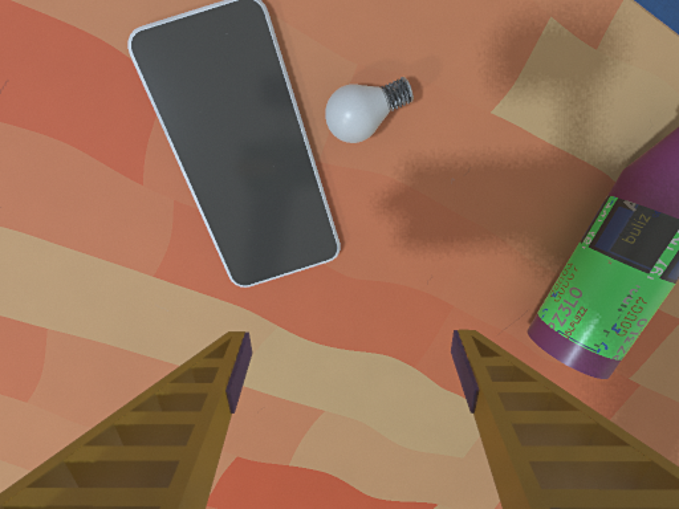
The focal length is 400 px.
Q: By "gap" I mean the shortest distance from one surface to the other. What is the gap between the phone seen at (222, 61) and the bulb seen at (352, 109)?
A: 1.3 cm
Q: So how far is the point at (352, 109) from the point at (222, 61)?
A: 6.9 cm
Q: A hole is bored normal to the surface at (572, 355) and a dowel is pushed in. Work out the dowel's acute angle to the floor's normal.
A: 40 degrees
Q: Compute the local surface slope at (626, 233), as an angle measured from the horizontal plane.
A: 62 degrees
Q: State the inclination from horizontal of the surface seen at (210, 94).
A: 0 degrees
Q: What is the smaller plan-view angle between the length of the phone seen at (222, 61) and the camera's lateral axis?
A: 74 degrees
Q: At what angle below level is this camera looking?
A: 67 degrees
